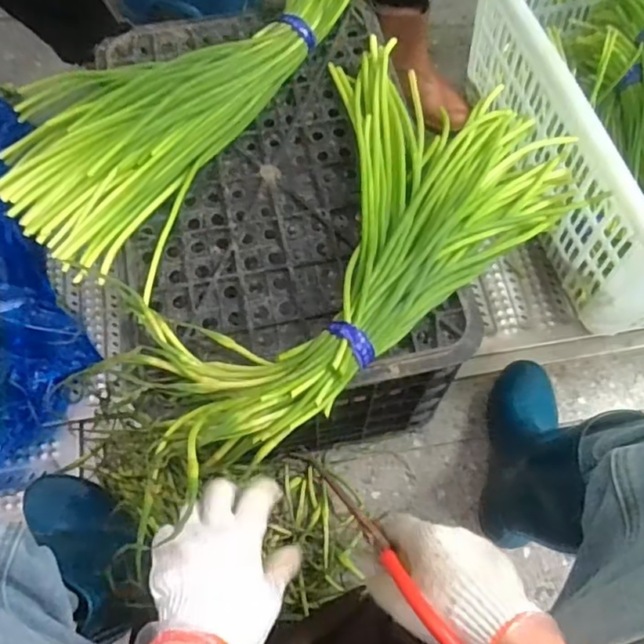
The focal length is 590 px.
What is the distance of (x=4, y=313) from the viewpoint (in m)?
0.791

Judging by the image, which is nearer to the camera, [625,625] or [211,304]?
[625,625]

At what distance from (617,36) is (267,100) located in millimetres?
533

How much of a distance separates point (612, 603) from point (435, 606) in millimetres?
106

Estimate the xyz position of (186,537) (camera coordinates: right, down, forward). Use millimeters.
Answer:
(-97, 156, 427)

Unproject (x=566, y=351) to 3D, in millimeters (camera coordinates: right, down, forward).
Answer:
(343, 41, 827)

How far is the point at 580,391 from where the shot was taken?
805 mm

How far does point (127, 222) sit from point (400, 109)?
30.9cm

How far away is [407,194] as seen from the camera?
583mm

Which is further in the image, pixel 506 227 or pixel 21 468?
pixel 21 468

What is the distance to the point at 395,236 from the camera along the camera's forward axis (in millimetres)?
555

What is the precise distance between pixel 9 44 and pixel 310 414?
100.7cm

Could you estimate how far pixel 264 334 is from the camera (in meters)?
0.562

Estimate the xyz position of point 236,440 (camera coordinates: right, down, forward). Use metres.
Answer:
(-0.071, 0.100, 0.497)

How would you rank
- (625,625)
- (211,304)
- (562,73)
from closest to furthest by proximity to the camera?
(625,625) → (211,304) → (562,73)

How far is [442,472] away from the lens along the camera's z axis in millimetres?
764

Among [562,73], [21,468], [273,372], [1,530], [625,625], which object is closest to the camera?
[625,625]

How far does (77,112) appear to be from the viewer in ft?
2.113

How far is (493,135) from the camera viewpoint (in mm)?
646

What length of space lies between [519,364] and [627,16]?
53.1cm

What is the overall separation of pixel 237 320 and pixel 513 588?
32.5cm

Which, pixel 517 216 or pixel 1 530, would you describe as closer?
pixel 1 530

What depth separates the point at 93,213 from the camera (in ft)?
1.964
